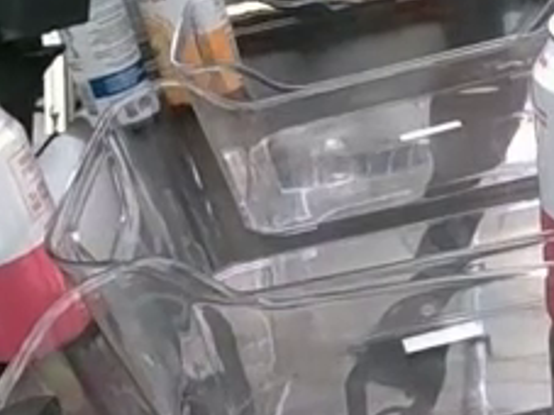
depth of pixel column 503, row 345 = 32.3 centimetres.
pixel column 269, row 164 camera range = 49.1 centimetres.
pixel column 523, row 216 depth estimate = 40.4 centimetres.
